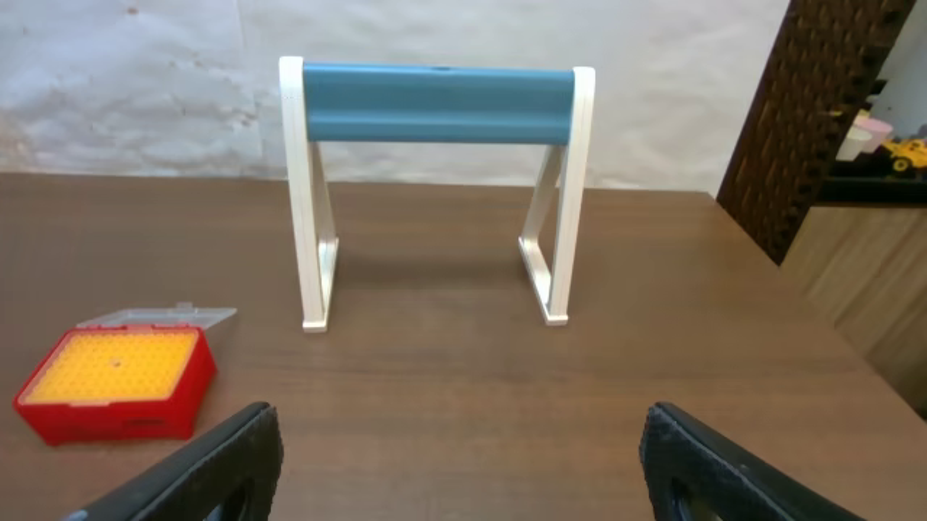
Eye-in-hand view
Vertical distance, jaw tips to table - 32.2 cm
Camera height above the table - 40.8 cm
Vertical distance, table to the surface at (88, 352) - 5.7 cm
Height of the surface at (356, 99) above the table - 24.3 cm
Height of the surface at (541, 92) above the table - 25.5 cm
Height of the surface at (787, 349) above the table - 0.0 cm
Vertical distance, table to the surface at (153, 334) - 5.6 cm
